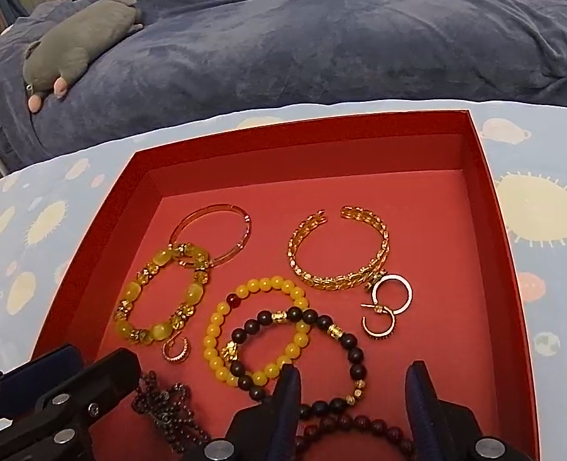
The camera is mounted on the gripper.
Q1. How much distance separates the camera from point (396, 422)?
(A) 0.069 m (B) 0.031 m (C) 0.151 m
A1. C

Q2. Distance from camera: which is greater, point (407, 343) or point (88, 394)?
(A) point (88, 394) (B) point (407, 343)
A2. B

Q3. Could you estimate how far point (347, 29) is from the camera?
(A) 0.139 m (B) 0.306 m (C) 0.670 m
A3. C

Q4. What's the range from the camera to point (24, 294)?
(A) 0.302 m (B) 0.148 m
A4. A

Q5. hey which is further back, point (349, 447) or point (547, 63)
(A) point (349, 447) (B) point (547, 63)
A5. B

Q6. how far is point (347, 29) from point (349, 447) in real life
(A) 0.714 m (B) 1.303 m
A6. A

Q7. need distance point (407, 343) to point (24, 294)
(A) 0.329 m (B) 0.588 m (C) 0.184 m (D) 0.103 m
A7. A

